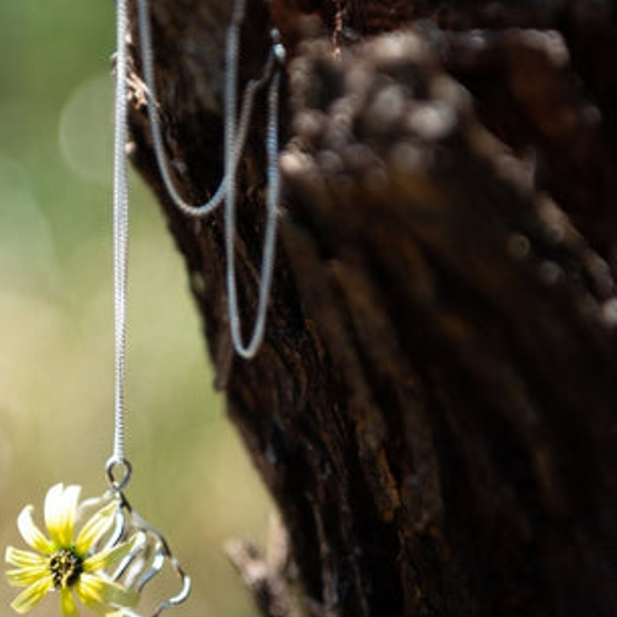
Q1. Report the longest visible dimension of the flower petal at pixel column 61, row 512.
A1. 1.2 cm

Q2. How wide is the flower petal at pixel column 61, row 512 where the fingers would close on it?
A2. 0.6 cm

